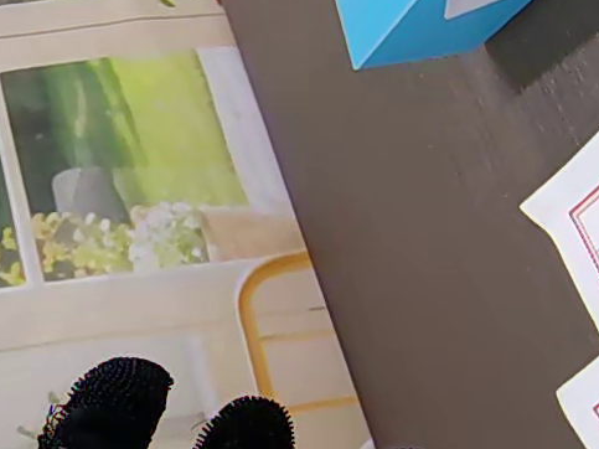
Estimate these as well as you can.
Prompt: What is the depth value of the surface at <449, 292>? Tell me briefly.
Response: Roughly 38.6 cm.

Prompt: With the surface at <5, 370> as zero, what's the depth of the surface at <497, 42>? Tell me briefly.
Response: -8.2 cm.

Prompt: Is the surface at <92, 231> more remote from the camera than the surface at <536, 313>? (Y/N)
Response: Y.

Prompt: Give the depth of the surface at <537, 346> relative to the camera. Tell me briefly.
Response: 33.2 cm from the camera.

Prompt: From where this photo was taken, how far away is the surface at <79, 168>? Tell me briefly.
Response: Roughly 50.2 cm from the viewpoint.

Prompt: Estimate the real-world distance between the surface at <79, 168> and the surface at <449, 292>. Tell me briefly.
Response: It's about 27.6 cm.

